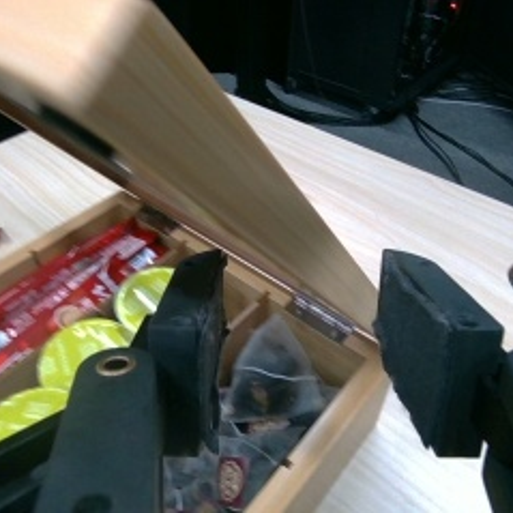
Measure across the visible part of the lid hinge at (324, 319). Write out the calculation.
Physical size: about 3.5 cm
Edge pixels: (293, 301), (347, 333)
Size in pixels = sqrt((347 - 293)^2 + (333 - 301)^2) = 63 px
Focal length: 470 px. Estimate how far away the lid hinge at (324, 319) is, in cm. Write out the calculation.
Depth = focal length * physical size / size in pixels = 470 * 3.5 / 63 = 26.1 cm
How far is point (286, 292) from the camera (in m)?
0.27
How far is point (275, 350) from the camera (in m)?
0.24
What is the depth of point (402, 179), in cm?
48.3
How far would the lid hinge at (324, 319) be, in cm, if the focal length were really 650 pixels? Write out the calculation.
Depth = focal length * physical size / size in pixels = 650 * 3.5 / 63 = 36.1 cm
